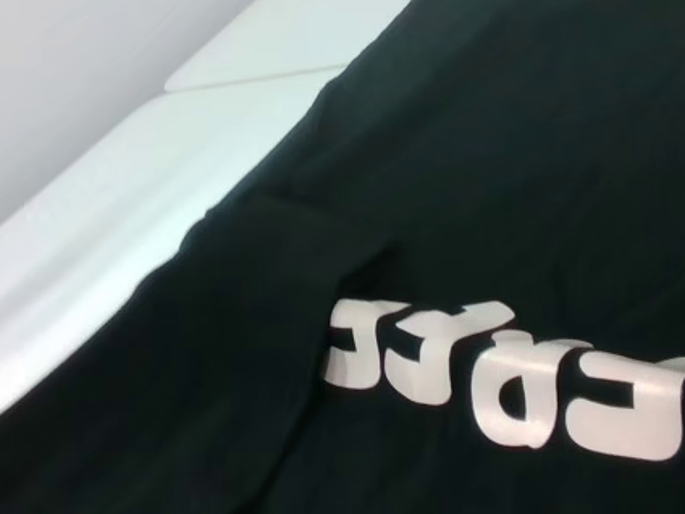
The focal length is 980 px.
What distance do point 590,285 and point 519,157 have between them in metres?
0.103

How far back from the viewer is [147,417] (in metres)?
0.378

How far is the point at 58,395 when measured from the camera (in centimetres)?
40.8

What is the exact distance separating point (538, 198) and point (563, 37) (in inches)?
5.23

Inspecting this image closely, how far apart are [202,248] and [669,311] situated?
0.733ft

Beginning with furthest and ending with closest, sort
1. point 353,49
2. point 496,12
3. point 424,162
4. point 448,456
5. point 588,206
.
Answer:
point 353,49 > point 496,12 > point 424,162 > point 588,206 > point 448,456

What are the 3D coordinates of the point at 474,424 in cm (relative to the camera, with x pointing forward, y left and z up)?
(29.3, -3.9, -5.0)

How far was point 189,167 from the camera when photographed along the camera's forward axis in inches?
24.89

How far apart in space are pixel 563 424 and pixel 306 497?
0.083m

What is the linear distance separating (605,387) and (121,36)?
69.7cm

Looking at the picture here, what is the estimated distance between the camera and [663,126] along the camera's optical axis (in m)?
0.368

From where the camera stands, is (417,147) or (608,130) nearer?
(608,130)

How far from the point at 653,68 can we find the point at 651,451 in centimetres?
20.7

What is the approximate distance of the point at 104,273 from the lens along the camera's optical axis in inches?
22.23

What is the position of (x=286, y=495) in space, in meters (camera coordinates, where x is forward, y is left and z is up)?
(0.308, 0.017, -0.074)

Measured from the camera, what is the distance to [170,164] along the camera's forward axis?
0.656m

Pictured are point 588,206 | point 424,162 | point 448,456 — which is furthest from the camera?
point 424,162

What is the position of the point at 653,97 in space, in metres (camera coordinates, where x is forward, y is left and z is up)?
(0.387, -0.123, 0.063)

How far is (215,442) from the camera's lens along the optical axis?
1.138 feet

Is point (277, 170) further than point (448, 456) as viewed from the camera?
Yes

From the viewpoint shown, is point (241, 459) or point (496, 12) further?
point (496, 12)

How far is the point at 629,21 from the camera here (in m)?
0.450

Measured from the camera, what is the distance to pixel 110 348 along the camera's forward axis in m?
0.417
